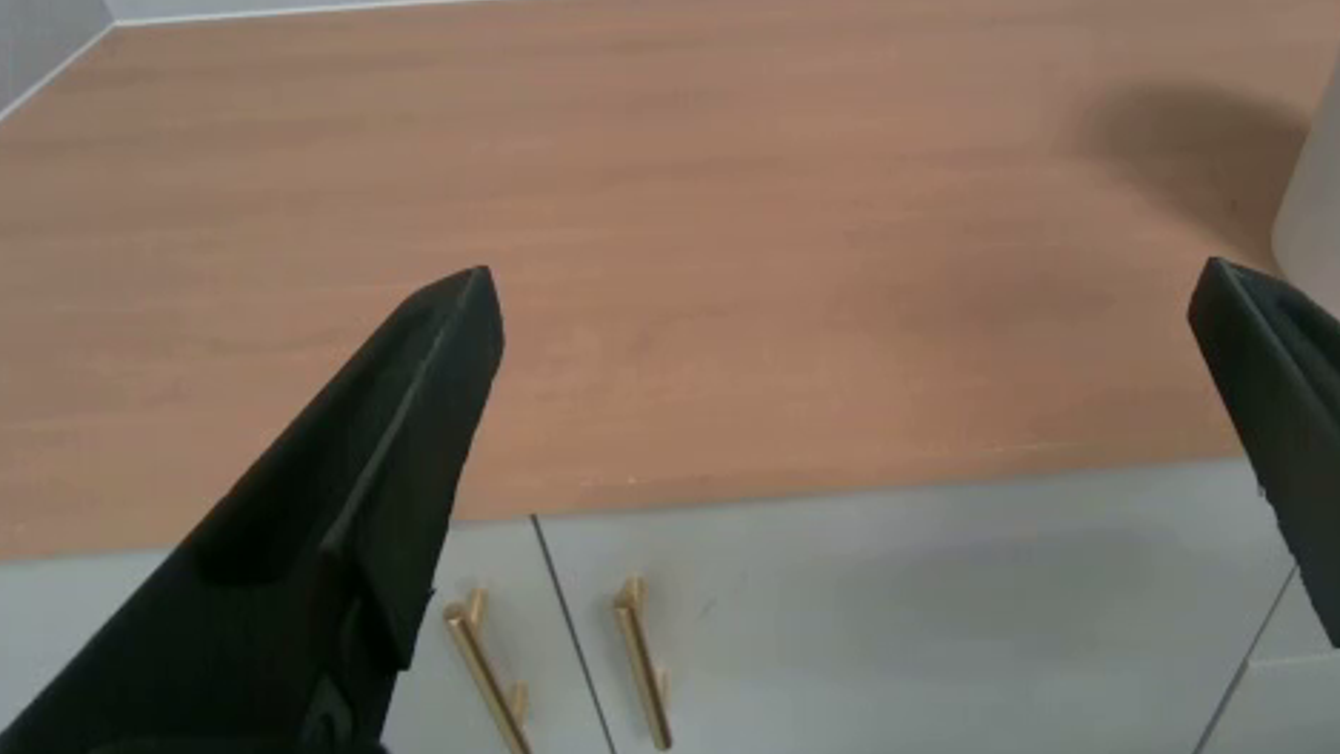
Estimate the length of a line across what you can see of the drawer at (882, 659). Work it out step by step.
Real size ≈ 40.7 cm
Edge pixels: (595, 684), (1258, 627)
Apparent size = sqrt((1258 - 595)^2 + (684 - 627)^2) = 665 px
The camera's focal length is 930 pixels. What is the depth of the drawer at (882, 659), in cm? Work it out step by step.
Distance = focal length * real size / apparent size = 930 * 40.7 / 665 = 56.9 cm
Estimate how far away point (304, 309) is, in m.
0.492
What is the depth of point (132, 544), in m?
0.378
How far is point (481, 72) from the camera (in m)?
0.716
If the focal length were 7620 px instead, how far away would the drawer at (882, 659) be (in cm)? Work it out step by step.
Distance = focal length * real size / apparent size = 7620 * 40.7 / 665 = 466.4 cm
